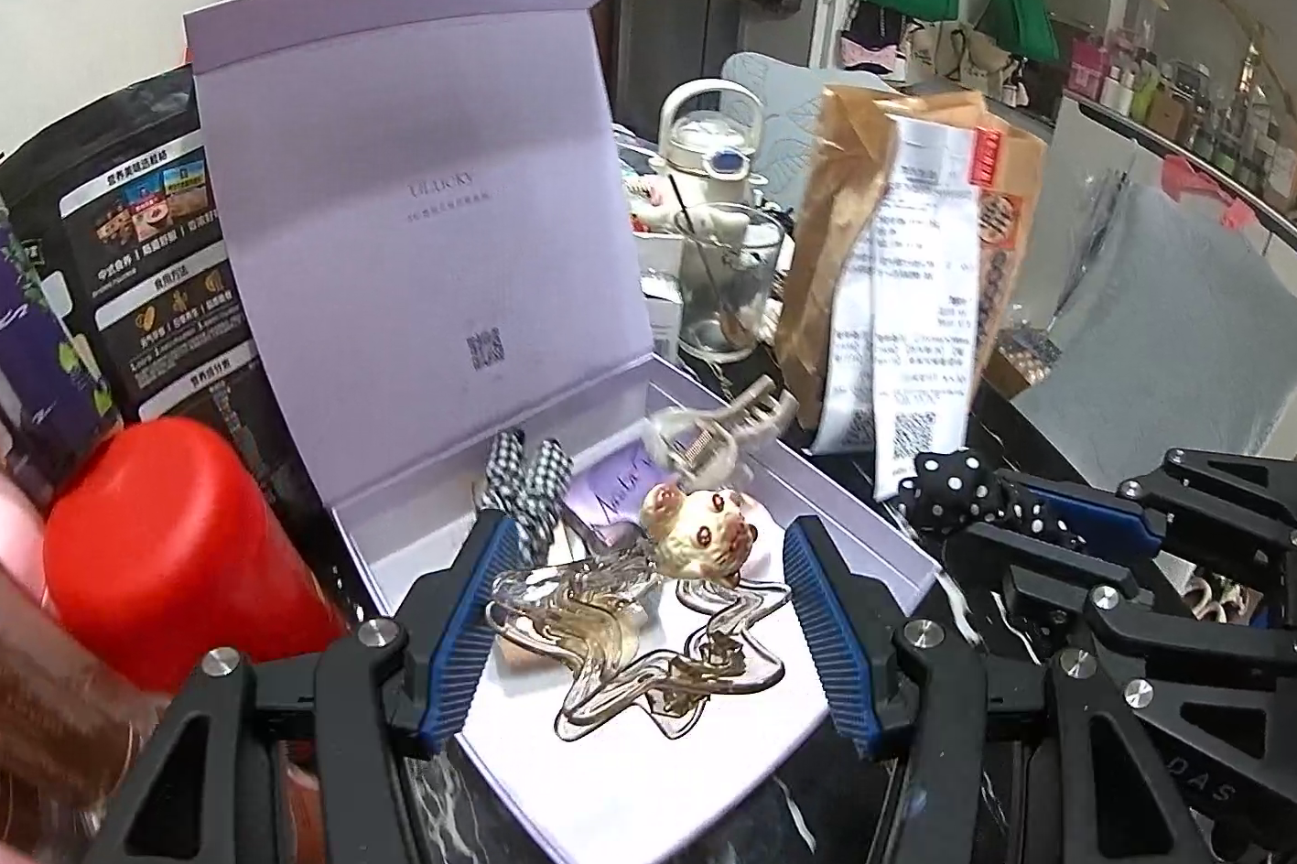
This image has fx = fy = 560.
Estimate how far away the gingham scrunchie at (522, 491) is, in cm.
28.0
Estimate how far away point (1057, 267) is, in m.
1.344
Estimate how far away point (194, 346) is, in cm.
19.5
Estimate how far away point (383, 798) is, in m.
0.044
